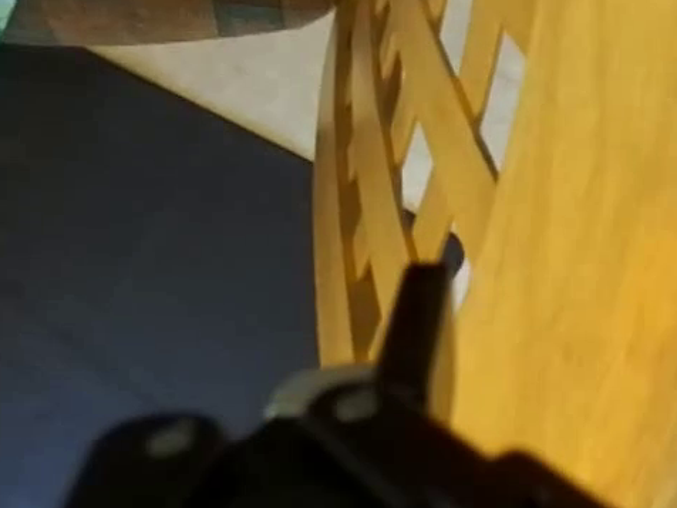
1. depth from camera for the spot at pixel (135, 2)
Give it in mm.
approximately 719 mm
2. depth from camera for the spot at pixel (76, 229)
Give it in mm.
approximately 1377 mm
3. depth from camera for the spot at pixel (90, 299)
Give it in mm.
approximately 1424 mm
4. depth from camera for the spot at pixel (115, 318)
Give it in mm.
approximately 1433 mm
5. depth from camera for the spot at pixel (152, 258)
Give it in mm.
approximately 1381 mm
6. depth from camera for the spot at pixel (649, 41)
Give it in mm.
approximately 171 mm
